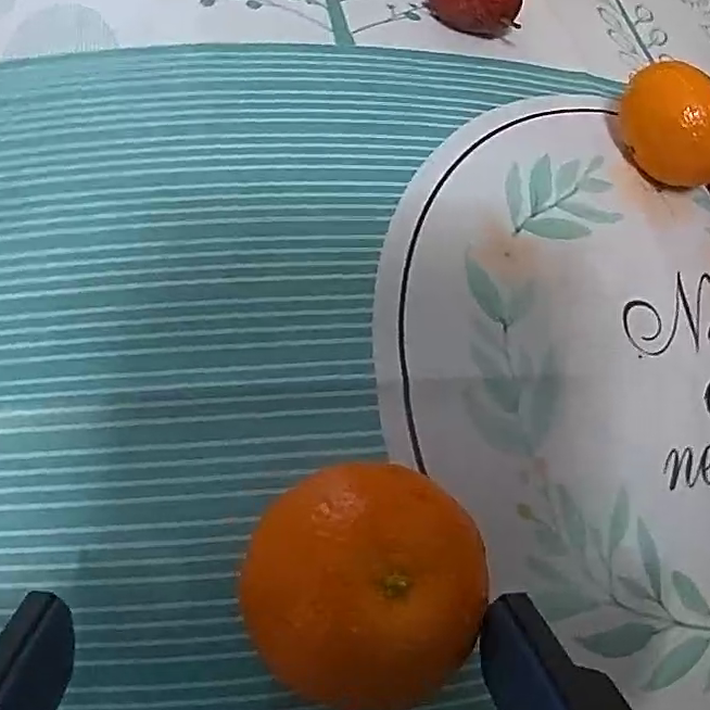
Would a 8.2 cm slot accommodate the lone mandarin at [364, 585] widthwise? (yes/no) Yes.
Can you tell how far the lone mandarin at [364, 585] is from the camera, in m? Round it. Approx. 0.10 m.
